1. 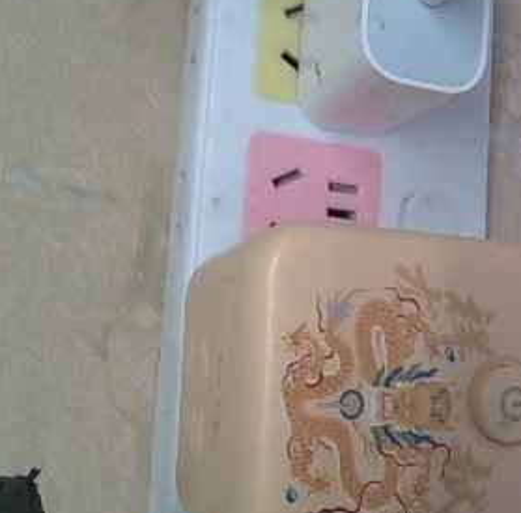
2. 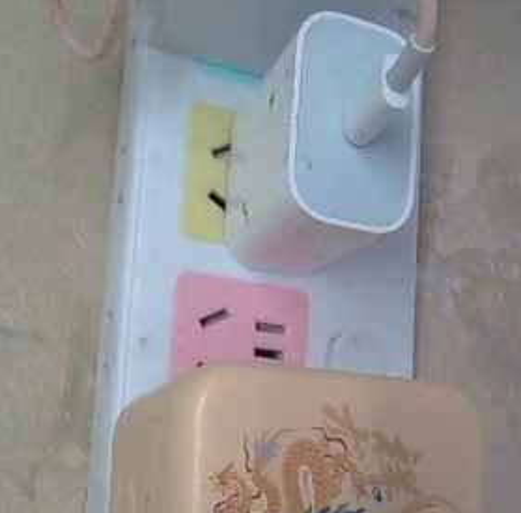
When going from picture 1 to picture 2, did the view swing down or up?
Up

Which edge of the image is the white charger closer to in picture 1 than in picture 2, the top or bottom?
Top

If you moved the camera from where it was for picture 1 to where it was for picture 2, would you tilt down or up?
Up

